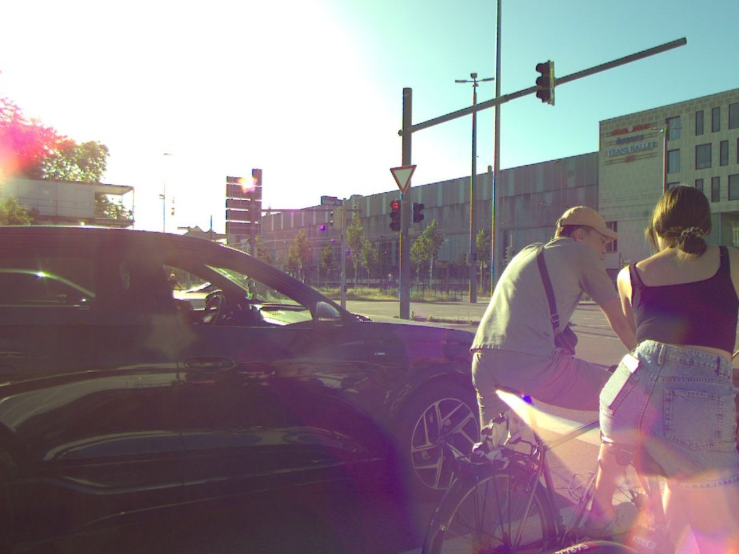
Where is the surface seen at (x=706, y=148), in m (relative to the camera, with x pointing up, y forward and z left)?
(12.96, 62.99, -35.41)

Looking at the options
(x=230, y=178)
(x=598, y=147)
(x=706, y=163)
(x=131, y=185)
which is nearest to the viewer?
(x=230, y=178)

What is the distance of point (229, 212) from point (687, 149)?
5348cm

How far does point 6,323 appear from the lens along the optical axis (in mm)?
2763

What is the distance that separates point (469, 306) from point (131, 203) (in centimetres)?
4926

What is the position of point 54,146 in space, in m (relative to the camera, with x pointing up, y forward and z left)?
(13.91, 67.31, 34.90)

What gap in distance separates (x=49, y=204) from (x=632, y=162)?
197 feet

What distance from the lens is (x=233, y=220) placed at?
3285 centimetres

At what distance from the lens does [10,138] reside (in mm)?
52504

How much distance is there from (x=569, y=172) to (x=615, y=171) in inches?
270

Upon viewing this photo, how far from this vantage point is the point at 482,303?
102 inches

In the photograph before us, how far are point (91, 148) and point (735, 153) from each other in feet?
219

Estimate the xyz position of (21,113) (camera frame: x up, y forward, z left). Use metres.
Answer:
(13.28, 51.20, 29.33)

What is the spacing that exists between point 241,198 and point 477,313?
3168cm

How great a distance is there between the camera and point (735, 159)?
2391 inches

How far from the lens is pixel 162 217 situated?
4317cm

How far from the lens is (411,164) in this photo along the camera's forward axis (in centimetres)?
1613

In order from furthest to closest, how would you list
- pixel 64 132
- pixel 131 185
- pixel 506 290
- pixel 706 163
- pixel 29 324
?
pixel 64 132, pixel 706 163, pixel 131 185, pixel 29 324, pixel 506 290

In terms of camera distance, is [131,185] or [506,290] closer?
[506,290]

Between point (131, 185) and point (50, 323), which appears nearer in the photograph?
point (50, 323)

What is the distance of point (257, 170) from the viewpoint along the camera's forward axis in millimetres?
33406

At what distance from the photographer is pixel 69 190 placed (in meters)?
45.3

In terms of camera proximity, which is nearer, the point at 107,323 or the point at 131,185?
the point at 107,323
